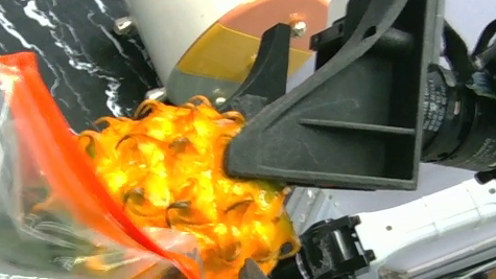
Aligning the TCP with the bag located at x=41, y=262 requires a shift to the left.
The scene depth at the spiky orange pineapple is 17.3 centimetres.
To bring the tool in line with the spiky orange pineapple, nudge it left.
